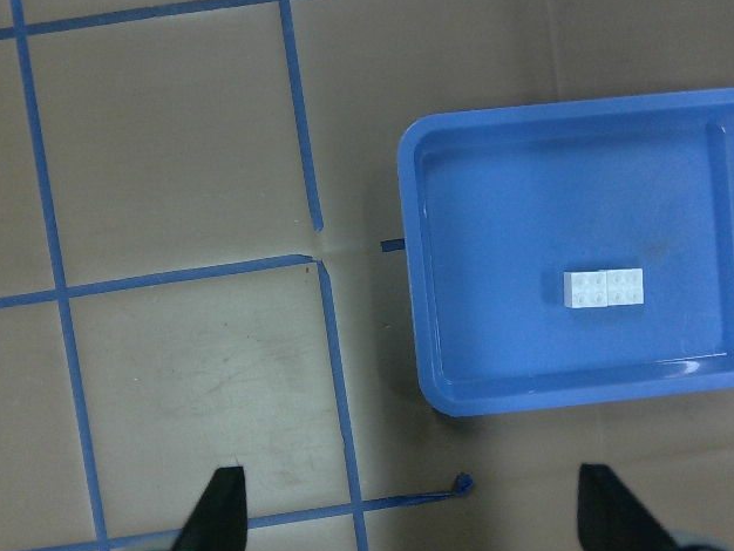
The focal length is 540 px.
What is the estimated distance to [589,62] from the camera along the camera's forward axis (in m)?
0.500

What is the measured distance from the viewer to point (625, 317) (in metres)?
0.508

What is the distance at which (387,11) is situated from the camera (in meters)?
0.498

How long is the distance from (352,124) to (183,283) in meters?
0.215

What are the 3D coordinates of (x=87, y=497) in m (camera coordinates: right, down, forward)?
(-0.263, 0.209, 0.514)

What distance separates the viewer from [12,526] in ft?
1.686

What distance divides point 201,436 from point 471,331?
0.895ft

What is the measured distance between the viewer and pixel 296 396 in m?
0.511

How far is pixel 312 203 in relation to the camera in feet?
1.654

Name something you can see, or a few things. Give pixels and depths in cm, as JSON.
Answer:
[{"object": "blocks", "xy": [604, 290], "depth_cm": 48.7}, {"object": "tray", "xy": [498, 228], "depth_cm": 50.4}]

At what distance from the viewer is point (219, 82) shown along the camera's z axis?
50.1 centimetres

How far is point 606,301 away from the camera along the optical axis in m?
0.487

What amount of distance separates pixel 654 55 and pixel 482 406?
36.2 cm

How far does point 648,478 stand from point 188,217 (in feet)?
1.645

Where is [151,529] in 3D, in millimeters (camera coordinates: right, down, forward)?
(-203, 240, 515)
